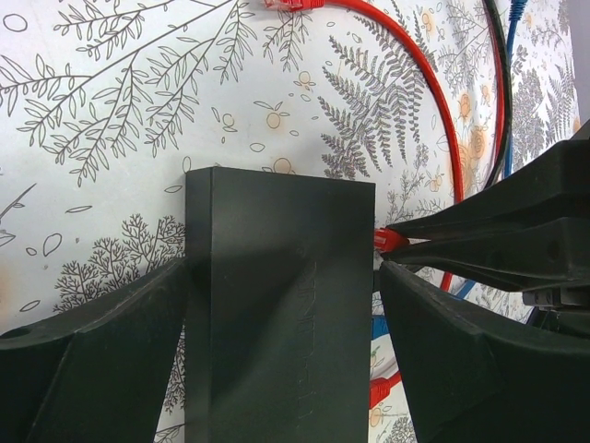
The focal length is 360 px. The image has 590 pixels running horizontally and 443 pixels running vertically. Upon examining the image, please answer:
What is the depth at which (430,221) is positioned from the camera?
204 mm

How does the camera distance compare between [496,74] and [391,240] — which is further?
[496,74]

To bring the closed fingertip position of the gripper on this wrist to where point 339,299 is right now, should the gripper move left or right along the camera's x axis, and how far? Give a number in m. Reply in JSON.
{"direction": "right", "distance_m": 0.028}

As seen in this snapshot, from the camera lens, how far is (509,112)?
34.1cm

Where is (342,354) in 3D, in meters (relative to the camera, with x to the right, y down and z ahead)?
(0.028, 0.067, 0.186)

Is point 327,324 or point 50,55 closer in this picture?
point 50,55

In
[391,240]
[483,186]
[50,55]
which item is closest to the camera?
[50,55]

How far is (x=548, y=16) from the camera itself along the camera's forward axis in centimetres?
43.7

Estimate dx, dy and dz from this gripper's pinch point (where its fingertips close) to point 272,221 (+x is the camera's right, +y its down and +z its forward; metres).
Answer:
(-0.005, -0.020, 0.006)

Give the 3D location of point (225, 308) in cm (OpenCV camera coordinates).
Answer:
(-2.5, 3.3, 14.3)

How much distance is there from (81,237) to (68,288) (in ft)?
0.062

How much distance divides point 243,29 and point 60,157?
103 millimetres

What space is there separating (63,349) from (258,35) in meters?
0.164

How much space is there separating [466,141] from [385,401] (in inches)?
8.88

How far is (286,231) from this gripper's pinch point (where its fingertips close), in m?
0.019

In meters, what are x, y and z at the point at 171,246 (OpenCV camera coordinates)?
(-0.050, 0.009, 0.154)

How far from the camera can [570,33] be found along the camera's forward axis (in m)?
0.495

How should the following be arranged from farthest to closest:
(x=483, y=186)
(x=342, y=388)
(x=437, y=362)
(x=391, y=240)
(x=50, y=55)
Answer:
(x=483, y=186) → (x=391, y=240) → (x=342, y=388) → (x=50, y=55) → (x=437, y=362)

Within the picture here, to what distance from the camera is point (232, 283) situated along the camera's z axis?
14.4 centimetres

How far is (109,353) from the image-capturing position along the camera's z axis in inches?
3.26

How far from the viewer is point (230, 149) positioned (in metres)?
0.170

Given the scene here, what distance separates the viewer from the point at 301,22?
19.5 centimetres

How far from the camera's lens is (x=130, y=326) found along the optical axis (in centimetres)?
9.4

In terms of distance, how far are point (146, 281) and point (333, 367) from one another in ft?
0.361

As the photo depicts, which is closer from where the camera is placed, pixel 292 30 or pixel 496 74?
pixel 292 30

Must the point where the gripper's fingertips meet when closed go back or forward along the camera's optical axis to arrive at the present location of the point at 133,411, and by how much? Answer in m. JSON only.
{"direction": "back", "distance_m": 0.054}
